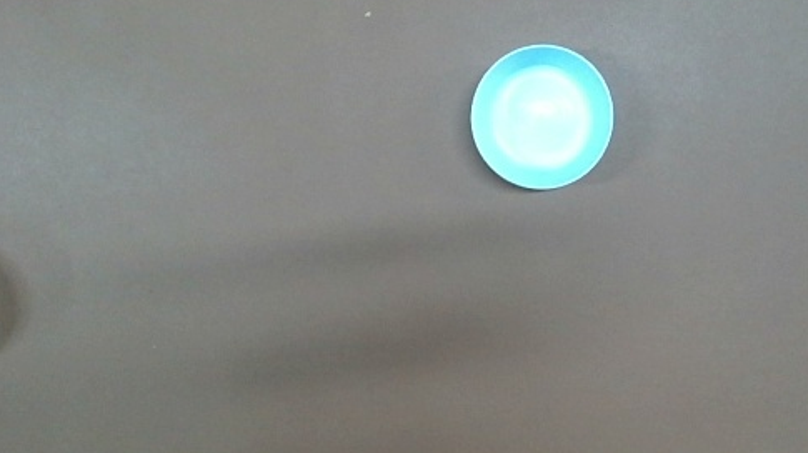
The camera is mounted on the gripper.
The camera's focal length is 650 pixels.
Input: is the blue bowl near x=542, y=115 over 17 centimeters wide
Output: no
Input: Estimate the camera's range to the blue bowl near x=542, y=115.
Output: Looks like 23.0 inches.
